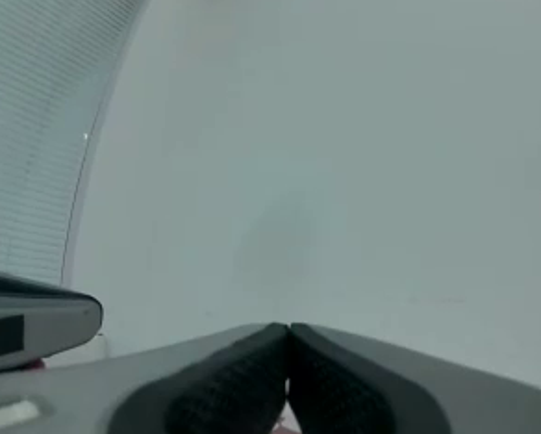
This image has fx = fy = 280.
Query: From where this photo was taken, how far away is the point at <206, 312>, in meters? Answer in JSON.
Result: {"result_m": 0.765}
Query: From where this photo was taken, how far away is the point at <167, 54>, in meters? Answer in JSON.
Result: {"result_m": 0.954}
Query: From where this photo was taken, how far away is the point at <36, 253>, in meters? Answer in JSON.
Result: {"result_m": 0.646}
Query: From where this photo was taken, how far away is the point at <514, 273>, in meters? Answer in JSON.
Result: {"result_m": 0.389}
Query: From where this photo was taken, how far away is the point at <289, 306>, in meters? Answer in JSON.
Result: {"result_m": 0.628}
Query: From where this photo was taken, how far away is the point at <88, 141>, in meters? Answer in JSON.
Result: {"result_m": 0.757}
